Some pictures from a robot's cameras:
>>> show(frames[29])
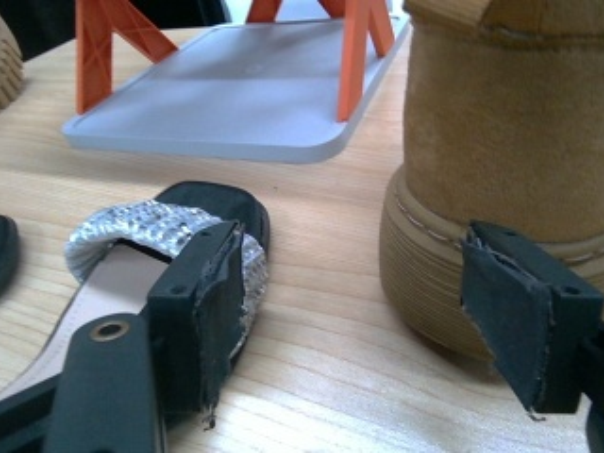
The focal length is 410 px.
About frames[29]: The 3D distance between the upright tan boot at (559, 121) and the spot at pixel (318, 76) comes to 10.3 inches.
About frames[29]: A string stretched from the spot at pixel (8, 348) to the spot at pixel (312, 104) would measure 8.9 inches.
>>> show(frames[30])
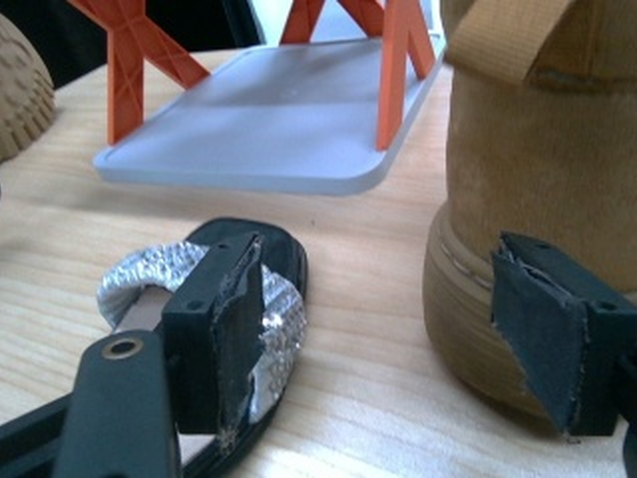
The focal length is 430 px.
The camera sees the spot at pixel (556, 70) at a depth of 3.5 inches.
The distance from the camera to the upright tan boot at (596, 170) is 3.7 inches.
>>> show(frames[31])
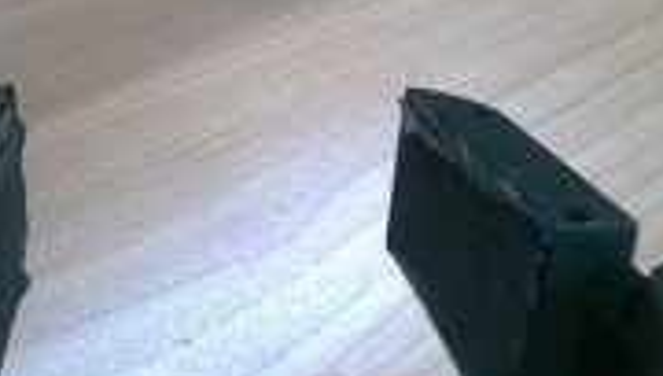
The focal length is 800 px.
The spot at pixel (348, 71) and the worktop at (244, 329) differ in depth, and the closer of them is the worktop at (244, 329).
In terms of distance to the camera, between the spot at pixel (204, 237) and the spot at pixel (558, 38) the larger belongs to the spot at pixel (558, 38).
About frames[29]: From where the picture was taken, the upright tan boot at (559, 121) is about 3.8 inches away.
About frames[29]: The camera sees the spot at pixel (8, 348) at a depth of 7.4 inches.
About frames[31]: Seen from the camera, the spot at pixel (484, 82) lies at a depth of 8.8 inches.
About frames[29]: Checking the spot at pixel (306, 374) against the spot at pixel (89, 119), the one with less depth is the spot at pixel (306, 374).
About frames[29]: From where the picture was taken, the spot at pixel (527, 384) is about 2.9 inches away.
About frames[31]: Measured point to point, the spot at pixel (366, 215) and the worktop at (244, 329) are 1.6 inches apart.
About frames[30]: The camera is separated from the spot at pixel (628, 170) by 3.7 inches.
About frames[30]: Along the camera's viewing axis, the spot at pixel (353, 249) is 8.6 inches out.
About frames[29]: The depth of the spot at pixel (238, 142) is 10.6 inches.
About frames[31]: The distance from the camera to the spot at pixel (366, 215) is 7.6 inches.
